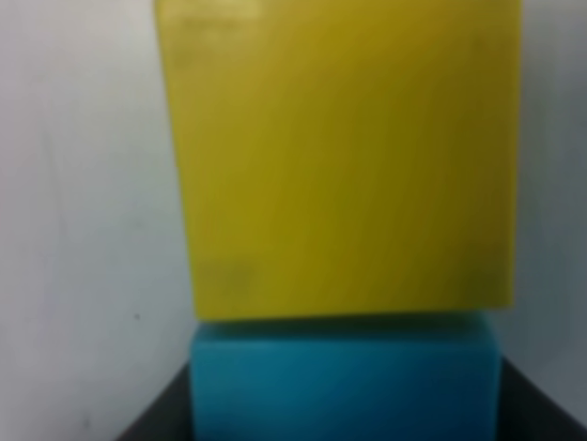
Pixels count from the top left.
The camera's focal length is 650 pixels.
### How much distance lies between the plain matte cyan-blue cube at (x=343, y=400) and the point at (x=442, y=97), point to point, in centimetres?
Around 4.3 centimeters.

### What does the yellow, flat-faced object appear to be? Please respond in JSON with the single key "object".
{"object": "block"}

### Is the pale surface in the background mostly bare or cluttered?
Mostly bare

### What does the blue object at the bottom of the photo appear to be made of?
Possibly plastic or painted wood

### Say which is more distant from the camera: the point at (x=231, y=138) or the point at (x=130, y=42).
The point at (x=130, y=42).

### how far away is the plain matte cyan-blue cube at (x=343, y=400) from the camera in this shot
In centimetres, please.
Around 9.1 centimeters.

